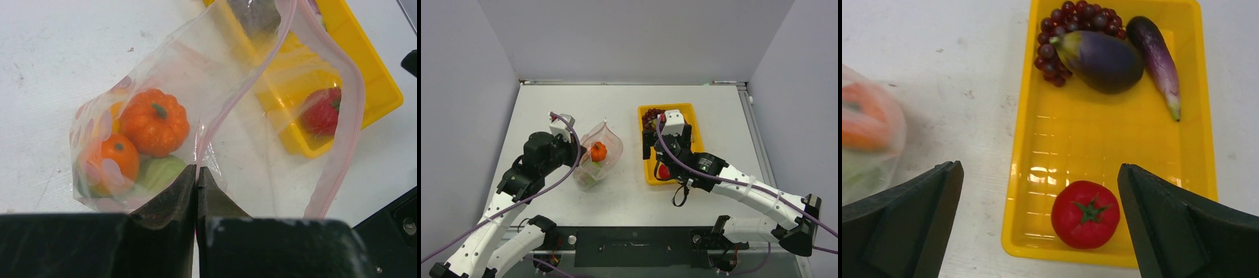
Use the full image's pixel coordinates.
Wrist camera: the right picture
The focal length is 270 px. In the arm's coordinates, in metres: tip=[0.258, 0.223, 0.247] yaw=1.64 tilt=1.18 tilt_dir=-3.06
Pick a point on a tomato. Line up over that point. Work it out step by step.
Tomato: at (1086, 213)
Spot straight below the gripper: (1046, 197)
Offset right in the image ≈ 0.046 m
Offset up in the image ≈ -0.022 m
Image right, in the arm's axes = (cos(yaw), sin(yaw)) = (cos(1.64), sin(1.64)) = (-0.069, 0.998)
Image up, in the arm's axes = (-sin(yaw), cos(yaw)) = (-0.998, -0.069)
Move = offset right × image right + offset up × image up = 0.046 × (-0.069, 0.998) + (-0.022) × (-0.998, -0.069) = (0.019, 0.047) m
Goal = tip + move = (0.258, 0.223) + (0.019, 0.047) = (0.277, 0.270) m
Length of the move = √(0.019² + 0.047²) = 0.051 m
Lined up before the move (within 0.02 m)? 0.051 ≥ 0.02, so no
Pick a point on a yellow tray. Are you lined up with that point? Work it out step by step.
Yellow tray: at (1113, 139)
Spot straight below the gripper: (1046, 197)
Offset right in the image ≈ 0.097 m
Offset up in the image ≈ 0.082 m
Image right, in the arm's axes = (cos(yaw), sin(yaw)) = (cos(1.64), sin(1.64)) = (-0.069, 0.998)
Image up, in the arm's axes = (-sin(yaw), cos(yaw)) = (-0.998, -0.069)
Move = offset right × image right + offset up × image up = 0.097 × (-0.069, 0.998) + 0.082 × (-0.998, -0.069) = (-0.089, 0.091) m
Goal = tip + move = (0.258, 0.223) + (-0.089, 0.091) = (0.169, 0.314) m
Length of the move = √((-0.089)² + 0.091²) = 0.127 m
Lined up (within 0.02 m)? 0.127 ≥ 0.02, so no
